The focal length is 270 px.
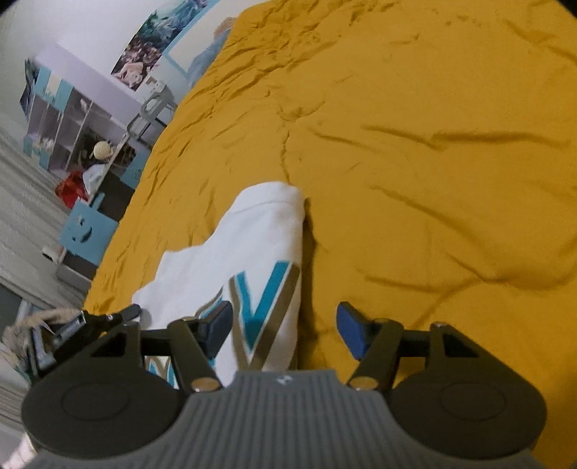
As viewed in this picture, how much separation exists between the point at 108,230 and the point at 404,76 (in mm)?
2125

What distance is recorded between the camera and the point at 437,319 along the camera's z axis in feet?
0.40

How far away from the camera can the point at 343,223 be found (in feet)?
0.66

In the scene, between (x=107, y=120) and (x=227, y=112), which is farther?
(x=107, y=120)

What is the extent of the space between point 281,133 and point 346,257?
0.830 feet

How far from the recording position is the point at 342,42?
421 mm

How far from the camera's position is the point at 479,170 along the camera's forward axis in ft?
0.46

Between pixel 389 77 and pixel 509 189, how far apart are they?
0.687ft

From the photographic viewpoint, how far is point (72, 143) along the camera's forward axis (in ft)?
6.34

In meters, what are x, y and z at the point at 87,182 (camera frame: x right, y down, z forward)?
(-1.899, -0.590, 2.009)

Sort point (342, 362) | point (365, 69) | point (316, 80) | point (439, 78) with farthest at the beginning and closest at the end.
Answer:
point (316, 80) > point (365, 69) > point (439, 78) > point (342, 362)

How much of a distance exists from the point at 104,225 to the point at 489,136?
7.238 ft

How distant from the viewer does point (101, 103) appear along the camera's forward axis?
1534 mm

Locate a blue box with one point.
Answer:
(87, 231)

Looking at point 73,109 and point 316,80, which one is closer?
point 316,80

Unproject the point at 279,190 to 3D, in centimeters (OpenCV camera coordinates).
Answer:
(-0.7, -4.6, 23.1)

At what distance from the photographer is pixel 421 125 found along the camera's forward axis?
0.19 m

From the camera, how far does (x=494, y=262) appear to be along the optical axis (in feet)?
0.37
